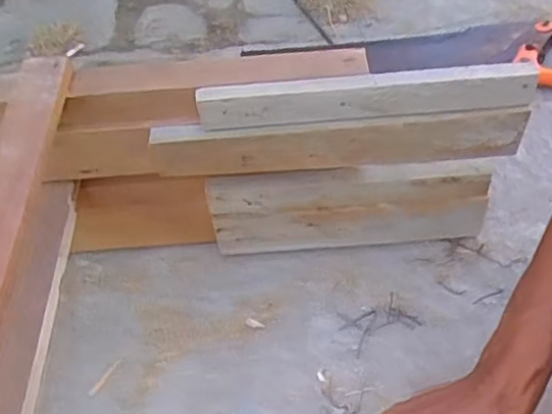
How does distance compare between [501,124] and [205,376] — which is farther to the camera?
[205,376]

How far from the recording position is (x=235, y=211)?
0.66 m

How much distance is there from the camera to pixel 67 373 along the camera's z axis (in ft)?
2.13

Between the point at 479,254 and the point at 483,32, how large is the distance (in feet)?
1.24

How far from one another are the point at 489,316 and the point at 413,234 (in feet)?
0.39

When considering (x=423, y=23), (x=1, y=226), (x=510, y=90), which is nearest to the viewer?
(x=1, y=226)

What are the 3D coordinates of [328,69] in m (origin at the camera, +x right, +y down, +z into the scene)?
(0.047, -0.123, 0.556)

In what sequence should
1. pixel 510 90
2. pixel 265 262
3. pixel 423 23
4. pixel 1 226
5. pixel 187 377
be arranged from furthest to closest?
pixel 423 23, pixel 265 262, pixel 187 377, pixel 510 90, pixel 1 226

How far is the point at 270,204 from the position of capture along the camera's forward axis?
654 mm

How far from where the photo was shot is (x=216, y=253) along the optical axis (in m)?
0.71

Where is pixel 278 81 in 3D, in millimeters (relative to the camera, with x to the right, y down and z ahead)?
(2, -110, 545)

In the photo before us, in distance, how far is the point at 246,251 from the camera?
702 mm

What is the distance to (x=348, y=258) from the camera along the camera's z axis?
0.70 m

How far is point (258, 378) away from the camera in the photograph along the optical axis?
628 mm

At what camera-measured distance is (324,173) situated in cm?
62.5

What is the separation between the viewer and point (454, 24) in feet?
3.05

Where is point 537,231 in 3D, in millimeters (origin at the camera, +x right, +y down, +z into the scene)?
(297, 28, 702)

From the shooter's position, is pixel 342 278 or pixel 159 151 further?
pixel 342 278

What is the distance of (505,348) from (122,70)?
15.42 inches

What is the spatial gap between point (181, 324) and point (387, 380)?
0.733 feet

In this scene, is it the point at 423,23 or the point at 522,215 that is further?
the point at 423,23

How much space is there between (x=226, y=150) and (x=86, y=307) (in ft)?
0.85

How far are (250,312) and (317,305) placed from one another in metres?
0.07
